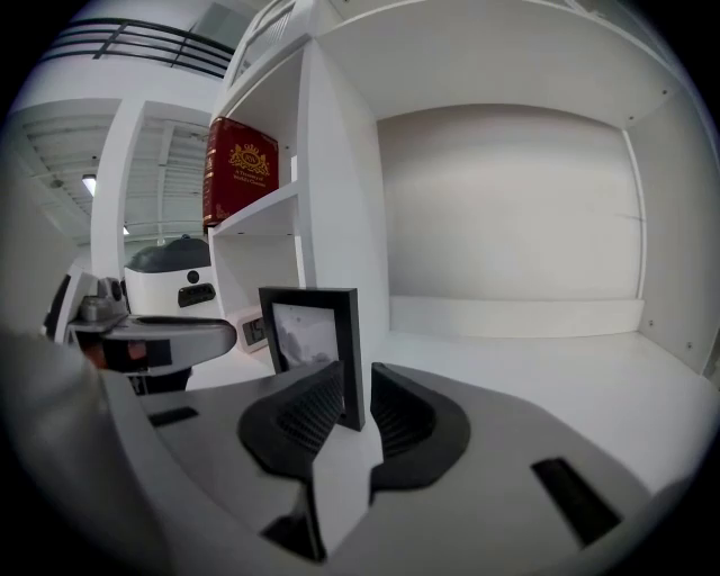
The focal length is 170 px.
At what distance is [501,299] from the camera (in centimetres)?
30.4

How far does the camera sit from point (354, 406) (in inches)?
5.50

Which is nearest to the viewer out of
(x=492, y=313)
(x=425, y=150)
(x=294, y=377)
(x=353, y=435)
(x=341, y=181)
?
(x=294, y=377)

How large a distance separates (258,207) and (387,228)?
29.8 cm

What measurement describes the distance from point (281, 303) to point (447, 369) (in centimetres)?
24.8

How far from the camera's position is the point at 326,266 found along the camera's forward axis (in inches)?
6.71

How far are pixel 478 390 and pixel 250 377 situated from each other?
29.3 cm

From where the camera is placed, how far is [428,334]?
34.4 centimetres

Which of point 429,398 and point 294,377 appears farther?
point 294,377

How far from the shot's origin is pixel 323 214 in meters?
0.161

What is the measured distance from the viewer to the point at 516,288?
11.23 inches

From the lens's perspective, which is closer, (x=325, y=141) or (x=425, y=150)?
(x=325, y=141)

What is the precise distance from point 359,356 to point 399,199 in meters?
0.366

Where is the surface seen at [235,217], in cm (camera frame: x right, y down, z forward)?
(-18.4, -9.8, 21.1)

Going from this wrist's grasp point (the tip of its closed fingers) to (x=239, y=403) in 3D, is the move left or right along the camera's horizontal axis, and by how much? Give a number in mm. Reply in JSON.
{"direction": "left", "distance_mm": 43}

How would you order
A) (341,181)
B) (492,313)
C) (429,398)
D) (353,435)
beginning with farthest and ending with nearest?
(492,313) > (341,181) > (353,435) > (429,398)

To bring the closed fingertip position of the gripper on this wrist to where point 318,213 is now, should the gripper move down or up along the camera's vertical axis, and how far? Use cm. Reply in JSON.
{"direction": "up", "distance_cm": 12.1}

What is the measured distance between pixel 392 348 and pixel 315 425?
249 millimetres

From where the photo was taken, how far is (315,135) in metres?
0.140

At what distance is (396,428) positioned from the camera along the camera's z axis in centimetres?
7.6

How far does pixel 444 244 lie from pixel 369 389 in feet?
1.052

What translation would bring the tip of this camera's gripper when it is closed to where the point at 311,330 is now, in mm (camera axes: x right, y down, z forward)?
(-38, -10, 43)

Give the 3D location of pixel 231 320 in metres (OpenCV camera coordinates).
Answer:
(-0.232, 0.066, 0.260)

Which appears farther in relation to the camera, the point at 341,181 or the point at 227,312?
the point at 227,312

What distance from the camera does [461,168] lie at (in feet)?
0.967

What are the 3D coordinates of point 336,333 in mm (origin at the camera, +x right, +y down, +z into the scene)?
(-19, 41, 136)

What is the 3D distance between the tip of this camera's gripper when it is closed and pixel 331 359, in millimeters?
47
